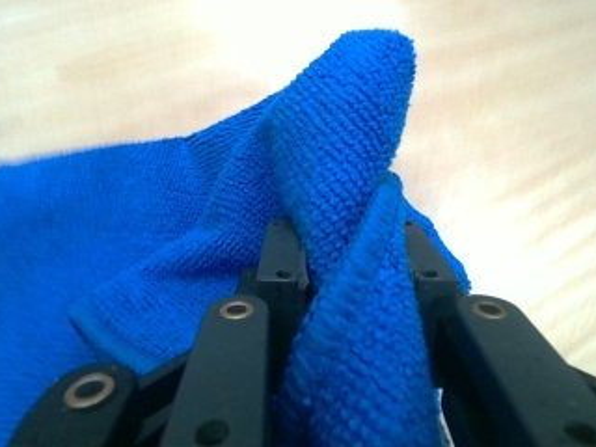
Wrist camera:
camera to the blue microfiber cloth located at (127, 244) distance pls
Approximately 131 mm
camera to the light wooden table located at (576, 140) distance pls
Approximately 180 mm
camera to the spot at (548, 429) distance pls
Approximately 46 mm
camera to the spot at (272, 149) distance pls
Approximately 114 mm
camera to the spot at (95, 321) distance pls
Approximately 104 mm
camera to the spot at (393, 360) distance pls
Approximately 68 mm
